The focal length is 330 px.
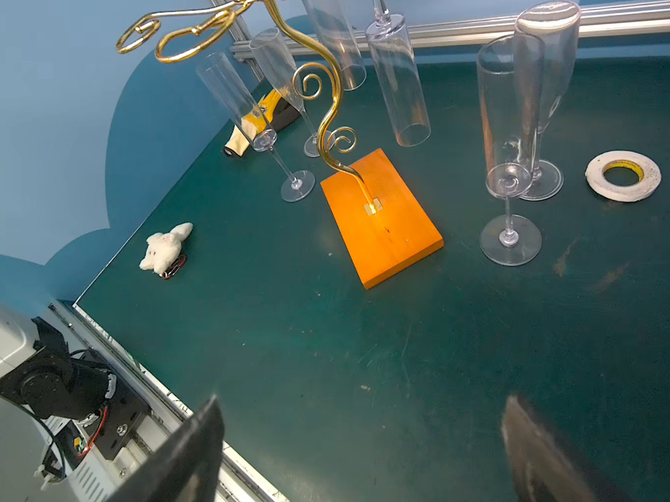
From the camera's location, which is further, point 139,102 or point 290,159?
point 139,102

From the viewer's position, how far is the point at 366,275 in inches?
17.49

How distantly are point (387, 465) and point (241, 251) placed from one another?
0.384m

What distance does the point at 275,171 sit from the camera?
67.6 centimetres

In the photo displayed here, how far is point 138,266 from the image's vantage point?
0.695 meters

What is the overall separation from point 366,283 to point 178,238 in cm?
40.5

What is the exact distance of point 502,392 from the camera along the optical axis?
0.336m

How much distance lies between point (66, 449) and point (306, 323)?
38.8 cm

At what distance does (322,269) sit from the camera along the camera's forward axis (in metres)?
0.503

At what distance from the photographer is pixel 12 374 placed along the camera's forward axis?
427 millimetres

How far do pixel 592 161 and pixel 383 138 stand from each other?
0.323m

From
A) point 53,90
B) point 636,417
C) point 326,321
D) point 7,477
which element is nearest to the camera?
point 636,417

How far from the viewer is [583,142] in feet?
1.406

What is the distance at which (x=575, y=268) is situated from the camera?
1.180 ft

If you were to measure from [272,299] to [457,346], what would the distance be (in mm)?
273

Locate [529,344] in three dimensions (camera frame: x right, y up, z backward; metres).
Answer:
(0.206, -0.091, -0.345)

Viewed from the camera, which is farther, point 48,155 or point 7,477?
point 48,155

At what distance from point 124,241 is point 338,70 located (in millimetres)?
707

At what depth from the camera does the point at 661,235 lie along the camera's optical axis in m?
0.339

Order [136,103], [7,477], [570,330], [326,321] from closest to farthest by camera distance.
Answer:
[570,330] < [326,321] < [7,477] < [136,103]

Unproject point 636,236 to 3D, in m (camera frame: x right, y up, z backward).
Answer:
(0.337, 0.015, -0.349)

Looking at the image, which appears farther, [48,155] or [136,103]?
[136,103]

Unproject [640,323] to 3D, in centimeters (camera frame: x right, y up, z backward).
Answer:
(30.0, -6.7, -31.3)
